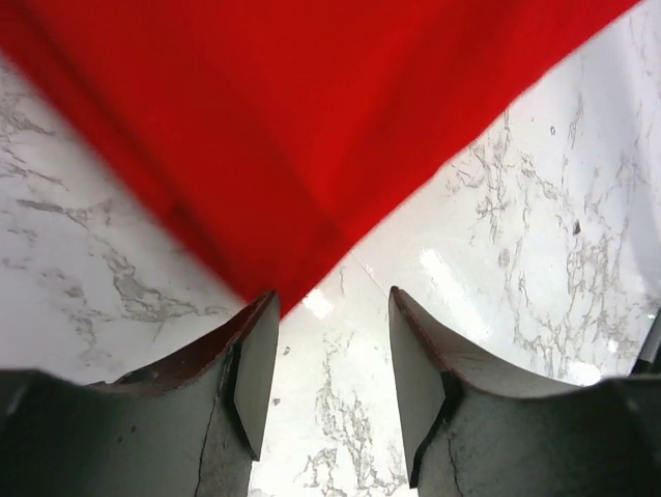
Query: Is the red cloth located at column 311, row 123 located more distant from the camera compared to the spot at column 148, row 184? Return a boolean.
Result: true
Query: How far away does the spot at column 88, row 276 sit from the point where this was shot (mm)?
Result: Estimated at 130 millimeters.
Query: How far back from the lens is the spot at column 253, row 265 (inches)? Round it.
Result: The depth is 6 inches.
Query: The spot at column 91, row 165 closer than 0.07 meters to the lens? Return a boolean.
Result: false
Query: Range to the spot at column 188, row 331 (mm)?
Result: Roughly 151 millimeters.
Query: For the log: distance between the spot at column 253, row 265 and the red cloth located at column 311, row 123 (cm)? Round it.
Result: 6 centimeters or so.
